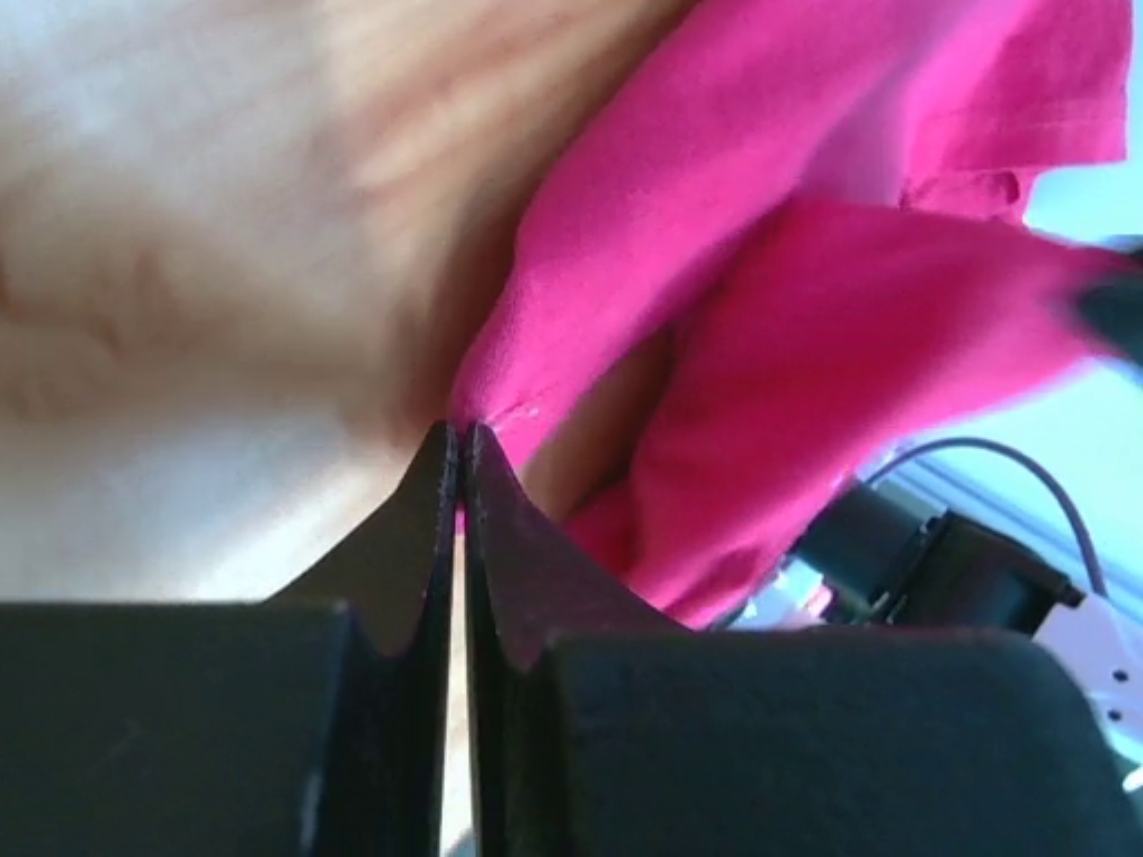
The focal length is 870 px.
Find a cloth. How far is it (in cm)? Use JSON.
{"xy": [800, 186], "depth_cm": 17.9}
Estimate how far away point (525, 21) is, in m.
0.125
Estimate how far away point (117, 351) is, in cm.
10.2
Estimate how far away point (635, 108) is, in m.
0.139
